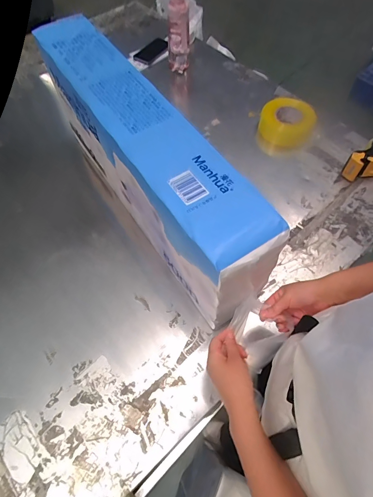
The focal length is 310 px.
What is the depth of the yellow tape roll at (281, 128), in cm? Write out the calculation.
Opposite edges: (258, 123), (316, 123)
True size: about 17.8 cm
Size in the image = 316 - 258 = 58 px
Depth = focal length * true size / size in the image = 310 * 17.8 / 58 = 95.1 cm
